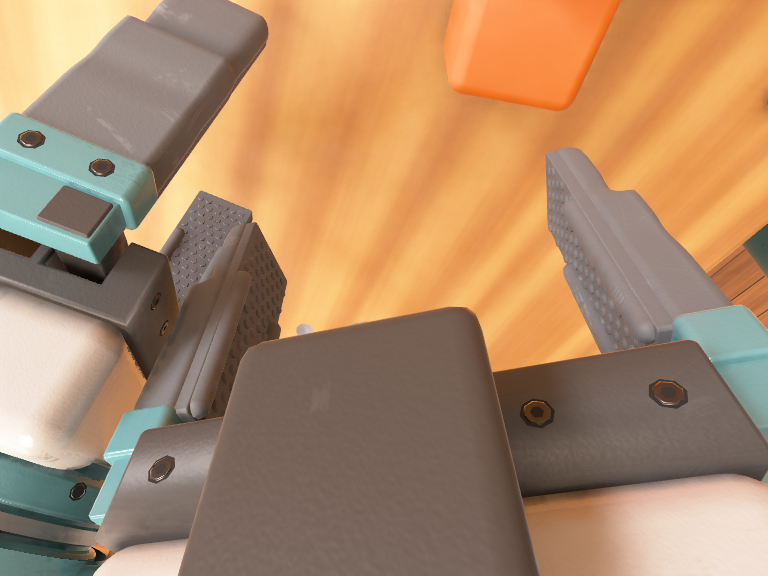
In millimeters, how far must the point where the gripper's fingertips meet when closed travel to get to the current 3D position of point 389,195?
123

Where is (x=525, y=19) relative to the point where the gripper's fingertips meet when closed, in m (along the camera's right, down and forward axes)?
(0.043, -0.072, 0.004)

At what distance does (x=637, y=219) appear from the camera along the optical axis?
0.106 meters

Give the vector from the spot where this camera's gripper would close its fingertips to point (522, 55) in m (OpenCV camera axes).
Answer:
(0.044, -0.064, 0.012)

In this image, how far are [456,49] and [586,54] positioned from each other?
0.155 feet

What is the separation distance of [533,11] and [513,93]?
2.8 cm

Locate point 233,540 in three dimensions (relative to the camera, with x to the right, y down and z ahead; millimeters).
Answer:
(-13, 23, 41)

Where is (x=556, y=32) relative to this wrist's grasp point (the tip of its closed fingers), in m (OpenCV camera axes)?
(0.055, -0.069, 0.006)

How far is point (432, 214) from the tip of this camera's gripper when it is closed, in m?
0.131

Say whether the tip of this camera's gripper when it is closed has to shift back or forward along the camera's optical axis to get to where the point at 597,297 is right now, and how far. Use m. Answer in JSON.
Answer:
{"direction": "back", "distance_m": 0.042}

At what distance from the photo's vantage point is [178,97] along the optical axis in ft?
0.381

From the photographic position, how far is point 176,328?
0.397 feet

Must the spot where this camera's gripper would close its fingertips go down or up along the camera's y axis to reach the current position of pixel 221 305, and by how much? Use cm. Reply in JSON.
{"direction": "down", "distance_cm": 2.7}

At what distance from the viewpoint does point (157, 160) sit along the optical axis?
0.352 feet

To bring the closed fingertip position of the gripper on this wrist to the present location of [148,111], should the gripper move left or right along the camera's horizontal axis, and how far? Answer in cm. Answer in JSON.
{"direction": "left", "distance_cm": 6.3}

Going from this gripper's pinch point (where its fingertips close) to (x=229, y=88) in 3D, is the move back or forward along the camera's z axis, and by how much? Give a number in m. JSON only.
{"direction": "back", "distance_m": 0.024}

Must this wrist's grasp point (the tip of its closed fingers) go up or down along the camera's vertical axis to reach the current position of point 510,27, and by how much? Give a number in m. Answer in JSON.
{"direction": "up", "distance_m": 0.070}

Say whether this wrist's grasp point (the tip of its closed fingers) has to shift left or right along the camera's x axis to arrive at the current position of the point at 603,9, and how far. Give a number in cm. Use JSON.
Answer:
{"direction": "right", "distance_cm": 6.9}

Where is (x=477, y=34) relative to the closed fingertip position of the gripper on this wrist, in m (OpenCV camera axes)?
(0.027, -0.069, 0.008)

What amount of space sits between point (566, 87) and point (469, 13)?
0.047m
